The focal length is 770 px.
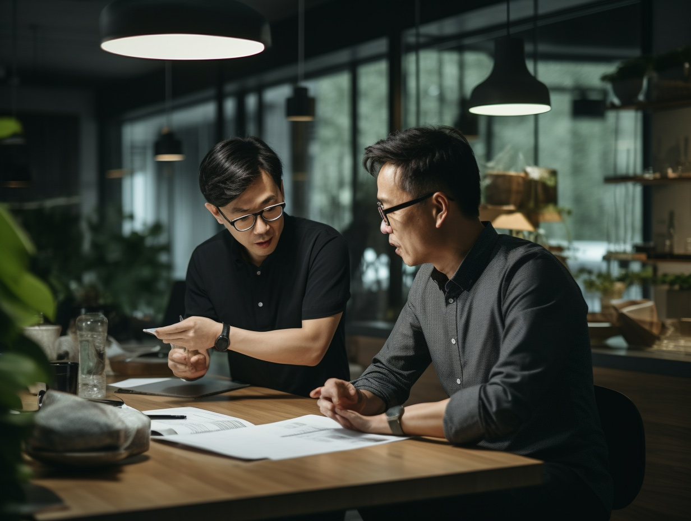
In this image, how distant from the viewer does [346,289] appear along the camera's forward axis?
2438mm

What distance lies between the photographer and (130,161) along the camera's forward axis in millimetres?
10102

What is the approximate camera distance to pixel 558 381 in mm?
1726

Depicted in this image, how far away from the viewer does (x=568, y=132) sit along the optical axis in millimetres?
4402

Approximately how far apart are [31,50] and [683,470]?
25.1ft

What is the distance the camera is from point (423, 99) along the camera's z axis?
5.36m

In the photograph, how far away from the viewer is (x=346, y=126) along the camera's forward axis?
618 cm

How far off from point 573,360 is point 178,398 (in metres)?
1.08

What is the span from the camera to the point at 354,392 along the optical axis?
5.94 ft

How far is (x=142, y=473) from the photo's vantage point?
1334 mm

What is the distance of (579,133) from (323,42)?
2.70m

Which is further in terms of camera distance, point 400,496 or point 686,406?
point 686,406

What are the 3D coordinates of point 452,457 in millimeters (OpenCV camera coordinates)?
(203, 372, 1463)

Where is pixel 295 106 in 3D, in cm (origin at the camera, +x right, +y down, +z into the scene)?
(-35, -107, 539)

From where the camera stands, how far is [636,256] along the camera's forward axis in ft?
13.0

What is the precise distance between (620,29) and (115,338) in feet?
10.1

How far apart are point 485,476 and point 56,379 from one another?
119 cm

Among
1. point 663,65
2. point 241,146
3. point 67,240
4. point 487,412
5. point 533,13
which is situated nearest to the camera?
point 487,412

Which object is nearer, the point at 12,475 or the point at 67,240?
the point at 12,475

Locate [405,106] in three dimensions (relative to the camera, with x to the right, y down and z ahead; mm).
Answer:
(427, -1095, 5516)

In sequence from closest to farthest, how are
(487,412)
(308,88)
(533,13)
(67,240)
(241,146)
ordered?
(487,412)
(241,146)
(533,13)
(308,88)
(67,240)

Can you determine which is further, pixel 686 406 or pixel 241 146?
pixel 686 406

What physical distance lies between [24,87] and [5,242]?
32.6ft
